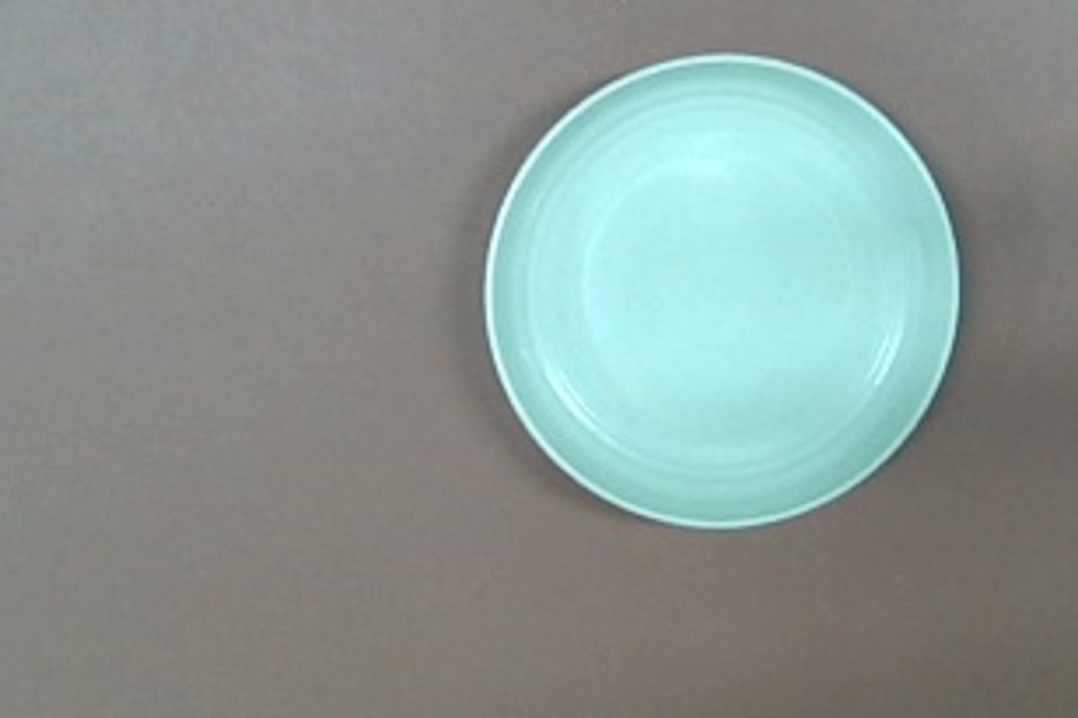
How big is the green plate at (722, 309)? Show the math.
Actual span ≈ 18.5 cm
Opposite edges: (722, 57), (722, 527)
Apparent span = 527 - 57 = 470 px
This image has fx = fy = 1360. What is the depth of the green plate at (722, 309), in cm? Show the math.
Depth = focal length * actual span / apparent span = 1360 * 18.5 / 470 = 53.5 cm
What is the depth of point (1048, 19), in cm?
53.0
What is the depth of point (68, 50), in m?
0.527
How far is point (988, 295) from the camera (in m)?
0.548
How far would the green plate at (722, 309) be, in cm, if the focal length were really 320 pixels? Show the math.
Depth = focal length * actual span / apparent span = 320 * 18.5 / 470 = 12.6 cm
